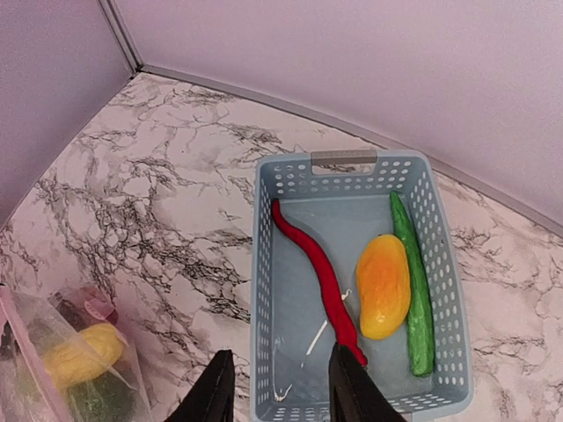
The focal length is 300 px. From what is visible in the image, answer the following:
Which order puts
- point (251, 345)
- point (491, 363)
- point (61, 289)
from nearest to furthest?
point (251, 345)
point (491, 363)
point (61, 289)

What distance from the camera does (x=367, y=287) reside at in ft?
1.010

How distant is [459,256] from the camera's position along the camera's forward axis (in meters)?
0.353

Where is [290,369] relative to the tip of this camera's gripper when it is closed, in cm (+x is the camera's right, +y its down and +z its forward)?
(1.6, 13.1, 21.7)

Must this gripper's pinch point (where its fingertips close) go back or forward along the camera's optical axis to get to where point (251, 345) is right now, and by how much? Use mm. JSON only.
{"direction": "forward", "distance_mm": 160}

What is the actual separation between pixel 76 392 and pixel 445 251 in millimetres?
412

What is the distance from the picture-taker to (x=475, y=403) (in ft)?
0.850

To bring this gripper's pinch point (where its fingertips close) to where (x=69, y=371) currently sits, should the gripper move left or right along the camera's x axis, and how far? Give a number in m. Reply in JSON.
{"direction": "left", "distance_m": 0.205}

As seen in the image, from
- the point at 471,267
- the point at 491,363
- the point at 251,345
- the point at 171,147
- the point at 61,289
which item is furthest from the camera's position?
the point at 171,147

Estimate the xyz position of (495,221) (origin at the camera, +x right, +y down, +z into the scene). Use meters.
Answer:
(0.329, 0.019, 0.369)

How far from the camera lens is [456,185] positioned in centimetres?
40.5

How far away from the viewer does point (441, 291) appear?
29.3cm

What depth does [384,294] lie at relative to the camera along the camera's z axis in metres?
0.294

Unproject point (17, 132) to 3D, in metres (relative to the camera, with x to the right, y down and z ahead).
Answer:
(-0.570, -0.169, 0.486)

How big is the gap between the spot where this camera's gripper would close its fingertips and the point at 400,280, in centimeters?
24.4

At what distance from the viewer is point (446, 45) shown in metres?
0.291

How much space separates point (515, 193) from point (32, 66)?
959 millimetres

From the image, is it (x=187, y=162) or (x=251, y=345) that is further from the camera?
(x=187, y=162)

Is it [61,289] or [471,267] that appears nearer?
[471,267]

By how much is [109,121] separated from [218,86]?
0.810ft

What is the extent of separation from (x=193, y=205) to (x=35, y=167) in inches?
18.79

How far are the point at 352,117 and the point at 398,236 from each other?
0.230 m

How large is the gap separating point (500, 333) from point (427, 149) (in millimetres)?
302

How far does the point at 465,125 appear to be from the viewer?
0.364m

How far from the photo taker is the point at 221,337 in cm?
34.0

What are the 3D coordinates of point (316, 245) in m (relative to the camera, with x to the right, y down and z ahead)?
(0.050, 0.045, 0.366)
